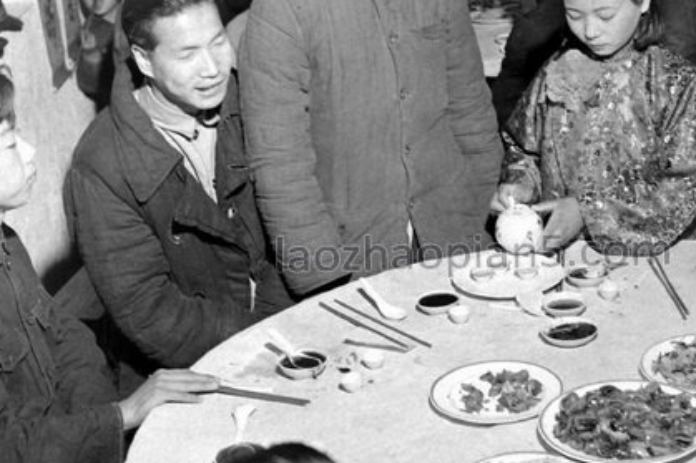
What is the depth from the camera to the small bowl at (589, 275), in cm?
266.4
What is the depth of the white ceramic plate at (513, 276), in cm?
270.5
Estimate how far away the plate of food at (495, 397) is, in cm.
217.2
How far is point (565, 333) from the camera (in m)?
2.391
